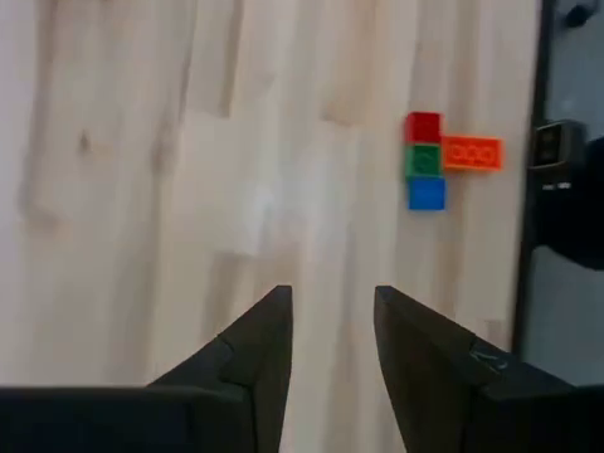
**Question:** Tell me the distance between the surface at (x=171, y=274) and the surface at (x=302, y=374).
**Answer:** about 6.3 inches

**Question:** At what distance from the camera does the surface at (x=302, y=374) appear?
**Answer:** about 15.8 inches

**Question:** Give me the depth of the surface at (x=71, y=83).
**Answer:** about 14.7 inches

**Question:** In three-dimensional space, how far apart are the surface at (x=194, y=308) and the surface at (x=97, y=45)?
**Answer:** about 10.4 inches

